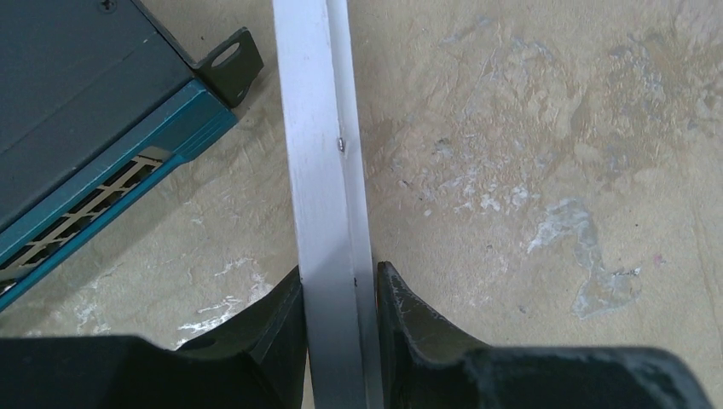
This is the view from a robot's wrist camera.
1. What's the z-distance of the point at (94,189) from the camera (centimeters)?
10.8 cm
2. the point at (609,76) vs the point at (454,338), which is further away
the point at (609,76)
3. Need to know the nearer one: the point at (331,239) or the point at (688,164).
the point at (331,239)
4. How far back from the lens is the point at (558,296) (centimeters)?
16.3 cm
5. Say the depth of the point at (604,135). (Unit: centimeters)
16.5 cm
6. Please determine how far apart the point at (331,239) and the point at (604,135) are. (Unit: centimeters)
13.5 cm
